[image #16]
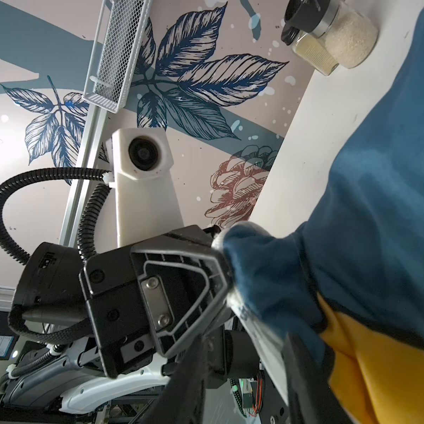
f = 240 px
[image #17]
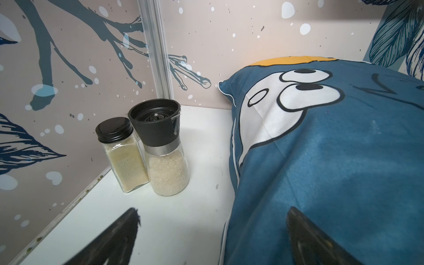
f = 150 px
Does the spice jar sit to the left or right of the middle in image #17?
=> left
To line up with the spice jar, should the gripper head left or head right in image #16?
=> right
